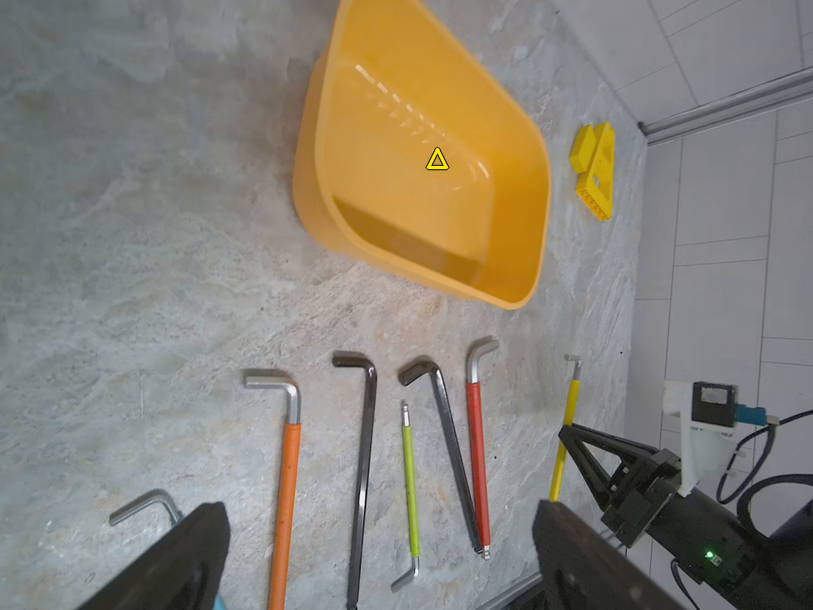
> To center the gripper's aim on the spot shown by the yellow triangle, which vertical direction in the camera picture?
up
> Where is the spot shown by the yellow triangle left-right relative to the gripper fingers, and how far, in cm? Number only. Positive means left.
-5.2
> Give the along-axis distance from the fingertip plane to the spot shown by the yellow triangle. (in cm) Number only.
28.6
